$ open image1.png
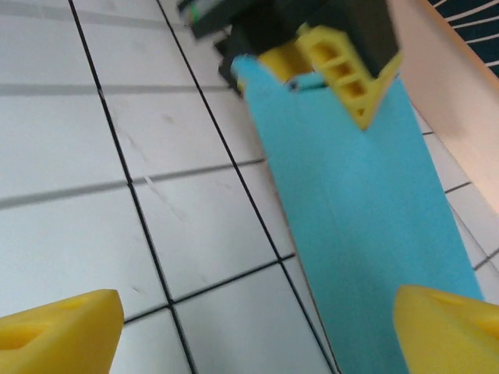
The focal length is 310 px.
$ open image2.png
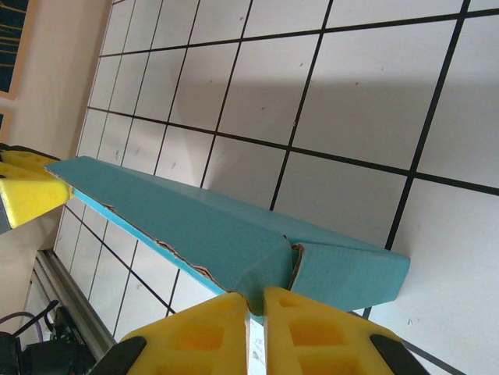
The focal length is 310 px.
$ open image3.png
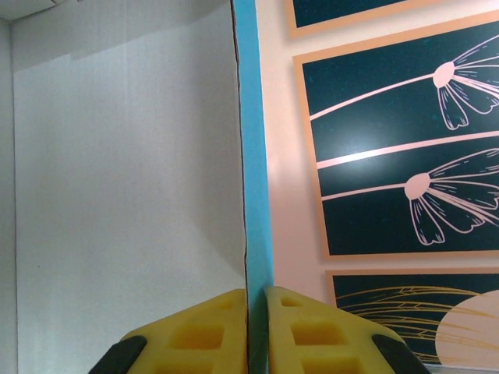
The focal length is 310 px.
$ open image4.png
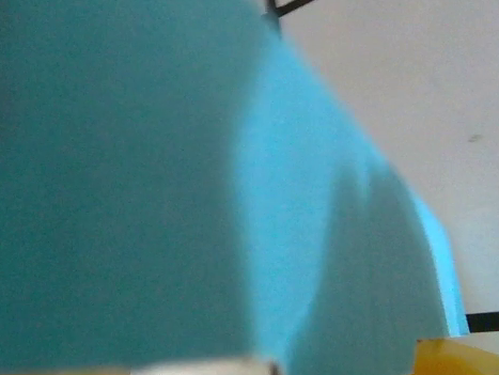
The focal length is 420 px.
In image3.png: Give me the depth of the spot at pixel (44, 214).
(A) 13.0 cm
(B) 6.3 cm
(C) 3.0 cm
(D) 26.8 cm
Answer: (A) 13.0 cm
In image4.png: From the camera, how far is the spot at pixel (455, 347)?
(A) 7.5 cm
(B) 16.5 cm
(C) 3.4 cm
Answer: (A) 7.5 cm
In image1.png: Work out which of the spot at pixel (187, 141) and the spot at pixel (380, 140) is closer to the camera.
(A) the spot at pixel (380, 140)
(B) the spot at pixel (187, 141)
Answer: (A) the spot at pixel (380, 140)
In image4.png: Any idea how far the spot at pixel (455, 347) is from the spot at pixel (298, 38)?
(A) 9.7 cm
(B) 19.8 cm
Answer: (A) 9.7 cm
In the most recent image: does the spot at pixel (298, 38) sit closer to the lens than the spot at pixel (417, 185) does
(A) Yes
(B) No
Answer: (B) No
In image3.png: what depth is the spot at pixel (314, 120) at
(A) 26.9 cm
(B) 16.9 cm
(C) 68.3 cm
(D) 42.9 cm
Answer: (D) 42.9 cm
